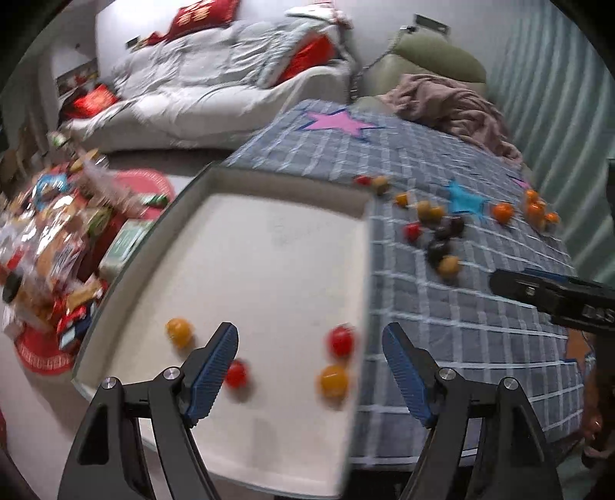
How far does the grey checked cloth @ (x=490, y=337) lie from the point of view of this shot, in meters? 0.190 meters
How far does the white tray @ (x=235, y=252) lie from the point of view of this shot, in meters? 0.225 meters
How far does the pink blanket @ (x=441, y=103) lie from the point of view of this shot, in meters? 0.737 meters
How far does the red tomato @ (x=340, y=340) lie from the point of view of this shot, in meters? 0.165 meters
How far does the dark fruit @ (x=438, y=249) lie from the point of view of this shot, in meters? 0.232 meters
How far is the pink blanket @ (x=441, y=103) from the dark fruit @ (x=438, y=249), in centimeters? 94.5 centimeters
